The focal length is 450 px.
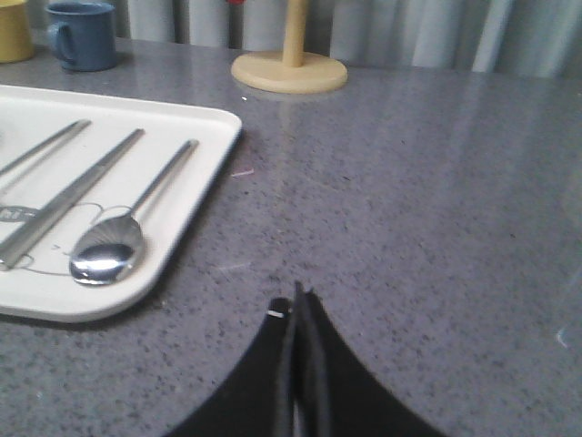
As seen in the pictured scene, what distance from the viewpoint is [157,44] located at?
2.151 ft

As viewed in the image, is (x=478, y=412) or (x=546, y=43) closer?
(x=478, y=412)

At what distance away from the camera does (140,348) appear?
21.0cm

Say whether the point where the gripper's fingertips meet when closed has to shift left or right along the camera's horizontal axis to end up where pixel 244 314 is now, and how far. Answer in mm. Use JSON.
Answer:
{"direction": "left", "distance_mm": 26}

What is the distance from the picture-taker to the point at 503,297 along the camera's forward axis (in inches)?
9.97

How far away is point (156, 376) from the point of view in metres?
0.198

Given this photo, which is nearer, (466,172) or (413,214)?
(413,214)

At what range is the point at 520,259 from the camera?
0.283 m

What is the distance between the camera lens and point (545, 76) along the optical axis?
651 millimetres

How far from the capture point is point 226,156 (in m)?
0.376

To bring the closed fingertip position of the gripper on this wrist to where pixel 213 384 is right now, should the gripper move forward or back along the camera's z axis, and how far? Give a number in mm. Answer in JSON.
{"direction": "forward", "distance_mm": 80}

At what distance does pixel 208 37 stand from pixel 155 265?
512mm

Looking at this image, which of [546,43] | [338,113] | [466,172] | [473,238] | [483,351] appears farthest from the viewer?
[546,43]

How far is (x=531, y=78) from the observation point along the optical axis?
62.5 centimetres

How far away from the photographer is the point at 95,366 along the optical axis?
201 mm

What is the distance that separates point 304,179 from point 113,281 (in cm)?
16.5

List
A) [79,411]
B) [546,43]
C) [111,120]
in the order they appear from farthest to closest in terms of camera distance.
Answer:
[546,43] > [111,120] > [79,411]

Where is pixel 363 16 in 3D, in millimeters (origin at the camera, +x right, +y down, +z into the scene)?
(106, -268, 633)

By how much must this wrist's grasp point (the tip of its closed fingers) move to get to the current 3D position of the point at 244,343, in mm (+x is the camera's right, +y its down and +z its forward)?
(-24, 33, 99)

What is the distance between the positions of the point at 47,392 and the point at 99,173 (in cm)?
18.0

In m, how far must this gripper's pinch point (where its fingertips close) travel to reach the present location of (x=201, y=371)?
0.103

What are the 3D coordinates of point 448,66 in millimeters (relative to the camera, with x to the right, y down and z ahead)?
(233, -206, 655)

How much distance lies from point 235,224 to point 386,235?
0.328ft

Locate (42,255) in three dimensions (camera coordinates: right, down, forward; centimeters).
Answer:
(-14.1, 2.7, 25.8)

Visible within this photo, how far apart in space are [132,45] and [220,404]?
0.659m

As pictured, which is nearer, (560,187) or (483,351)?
(483,351)

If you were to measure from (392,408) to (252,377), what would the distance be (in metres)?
0.024
